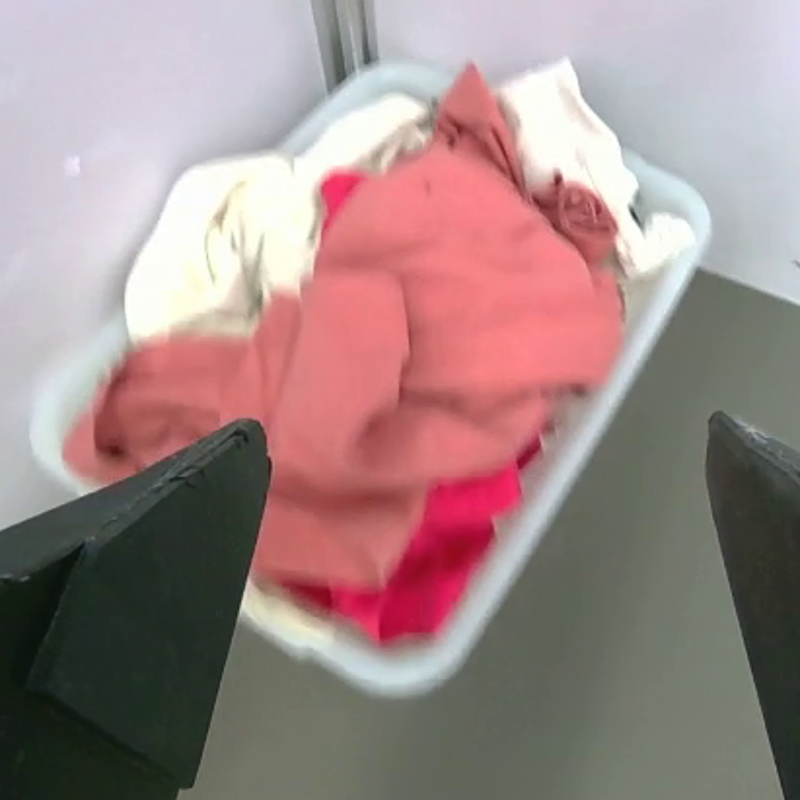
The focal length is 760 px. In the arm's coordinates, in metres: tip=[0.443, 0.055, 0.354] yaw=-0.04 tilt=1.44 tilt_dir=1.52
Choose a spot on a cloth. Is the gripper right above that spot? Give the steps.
Cloth: pixel (450, 316)
Spot straight below the gripper: (455, 654)
Offset right in the image ≈ -0.006 m
Offset up in the image ≈ 0.137 m
Image right, in the arm's axes = (cos(yaw), sin(yaw)) = (cos(-0.04), sin(-0.04)) = (0.999, -0.040)
Image up, in the arm's axes = (-sin(yaw), cos(yaw)) = (0.040, 0.999)
Move = offset right × image right + offset up × image up = -0.006 × (0.999, -0.040) + 0.137 × (0.040, 0.999) = (-0.001, 0.137) m
New position = tip + move = (0.443, 0.055) + (-0.001, 0.137) = (0.442, 0.192) m
Distance to move = √((-0.001)² + 0.137²) = 0.137 m
Lined up (within 0.02 m)? 0.137 ≥ 0.02, so no
